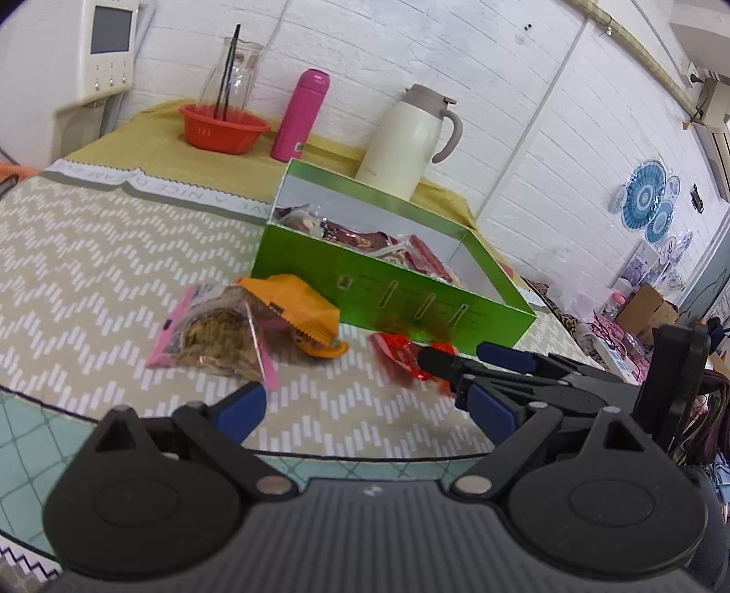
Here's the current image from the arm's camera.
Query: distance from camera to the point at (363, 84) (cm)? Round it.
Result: 62 cm
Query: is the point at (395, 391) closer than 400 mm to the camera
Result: yes
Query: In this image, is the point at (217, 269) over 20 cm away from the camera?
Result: yes
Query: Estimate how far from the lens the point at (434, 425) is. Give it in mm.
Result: 243 mm
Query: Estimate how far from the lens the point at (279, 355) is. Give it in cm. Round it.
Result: 23 cm
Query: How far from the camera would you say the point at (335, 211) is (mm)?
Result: 439 mm
